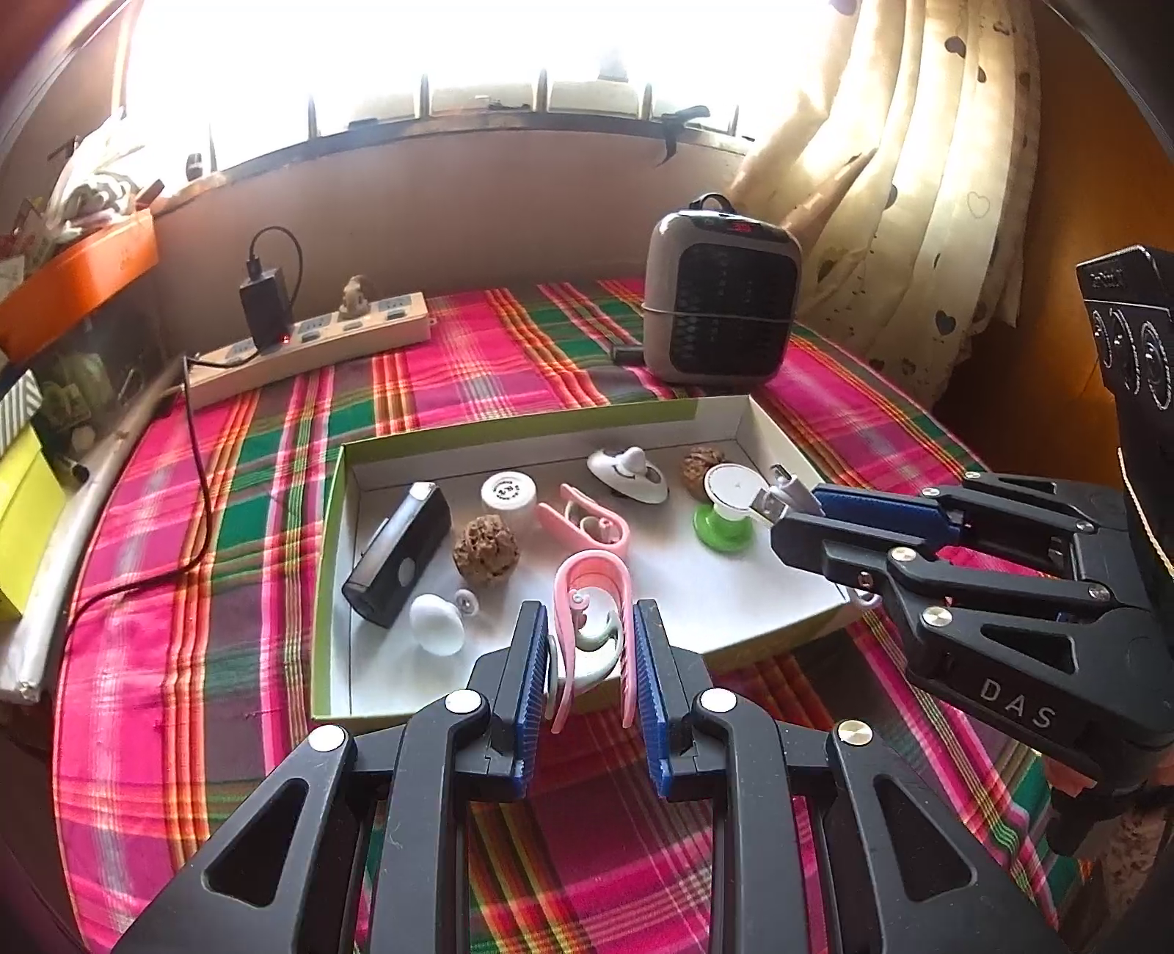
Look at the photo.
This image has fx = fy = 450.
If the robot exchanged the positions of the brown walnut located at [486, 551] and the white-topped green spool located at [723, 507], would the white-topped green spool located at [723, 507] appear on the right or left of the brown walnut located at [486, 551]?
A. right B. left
B
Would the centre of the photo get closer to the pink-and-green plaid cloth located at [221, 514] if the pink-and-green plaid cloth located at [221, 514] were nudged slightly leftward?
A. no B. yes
A
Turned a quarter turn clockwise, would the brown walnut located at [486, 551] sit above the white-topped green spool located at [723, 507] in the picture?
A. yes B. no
A
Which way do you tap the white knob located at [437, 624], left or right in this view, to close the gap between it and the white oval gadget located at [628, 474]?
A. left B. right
B
